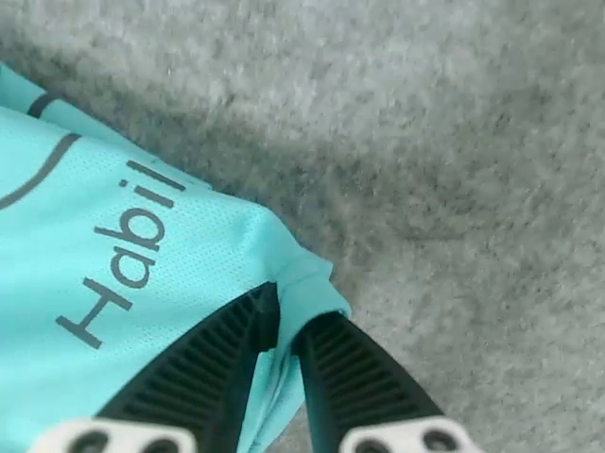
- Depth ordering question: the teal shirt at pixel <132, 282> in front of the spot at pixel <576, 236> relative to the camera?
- yes
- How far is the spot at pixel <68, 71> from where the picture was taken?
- About 0.154 m from the camera.
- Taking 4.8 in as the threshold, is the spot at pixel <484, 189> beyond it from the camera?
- yes
